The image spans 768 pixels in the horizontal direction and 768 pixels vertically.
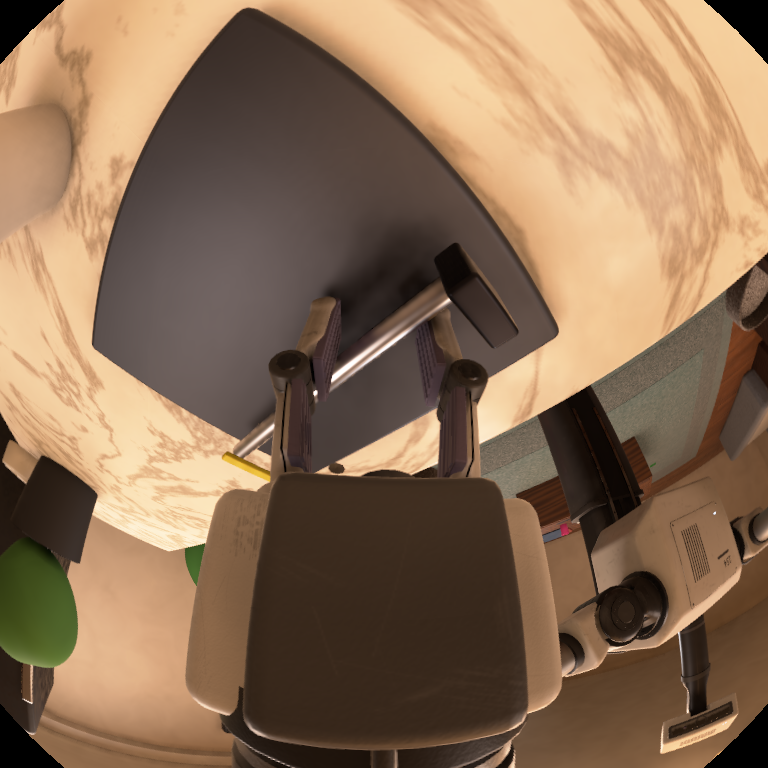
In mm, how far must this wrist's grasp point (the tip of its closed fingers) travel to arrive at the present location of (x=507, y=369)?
105

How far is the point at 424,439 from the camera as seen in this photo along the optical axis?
251 mm

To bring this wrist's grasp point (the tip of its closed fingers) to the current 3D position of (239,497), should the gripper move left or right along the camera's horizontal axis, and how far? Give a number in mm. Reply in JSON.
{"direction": "left", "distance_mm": 27}

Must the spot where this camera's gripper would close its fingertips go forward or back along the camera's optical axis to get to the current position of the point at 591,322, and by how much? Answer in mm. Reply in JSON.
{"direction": "forward", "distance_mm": 27}

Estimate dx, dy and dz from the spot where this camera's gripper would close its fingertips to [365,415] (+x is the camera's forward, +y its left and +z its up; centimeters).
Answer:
(6.7, 1.0, -4.2)

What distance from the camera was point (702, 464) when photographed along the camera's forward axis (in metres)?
3.087

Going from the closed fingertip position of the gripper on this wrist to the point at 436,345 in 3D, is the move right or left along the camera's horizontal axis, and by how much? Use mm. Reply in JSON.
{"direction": "right", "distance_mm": 22}

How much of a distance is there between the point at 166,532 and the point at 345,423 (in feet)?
2.800

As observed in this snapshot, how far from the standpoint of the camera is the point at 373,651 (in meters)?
0.022

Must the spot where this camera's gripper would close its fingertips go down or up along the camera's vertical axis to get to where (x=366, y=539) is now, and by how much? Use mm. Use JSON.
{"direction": "down", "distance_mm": 38}

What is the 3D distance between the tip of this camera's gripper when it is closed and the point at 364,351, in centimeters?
1.0

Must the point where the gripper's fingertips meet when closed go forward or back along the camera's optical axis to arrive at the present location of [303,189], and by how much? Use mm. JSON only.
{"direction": "back", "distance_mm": 35}

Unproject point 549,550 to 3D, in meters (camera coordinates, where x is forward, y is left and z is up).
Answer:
(4.717, -3.287, -3.307)

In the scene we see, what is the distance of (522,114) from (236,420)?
0.256 metres

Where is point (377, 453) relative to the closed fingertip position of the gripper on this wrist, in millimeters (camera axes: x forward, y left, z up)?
(132, 4, -83)

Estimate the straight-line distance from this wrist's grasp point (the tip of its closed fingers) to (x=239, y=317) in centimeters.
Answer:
7.6

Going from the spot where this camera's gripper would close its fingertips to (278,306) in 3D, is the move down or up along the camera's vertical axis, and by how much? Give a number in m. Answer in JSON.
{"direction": "up", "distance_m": 0.018}

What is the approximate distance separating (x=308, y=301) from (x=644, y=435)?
10.362 ft

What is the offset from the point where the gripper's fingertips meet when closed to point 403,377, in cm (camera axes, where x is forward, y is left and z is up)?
(4.1, -1.4, -1.7)

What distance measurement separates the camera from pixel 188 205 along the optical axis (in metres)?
0.098
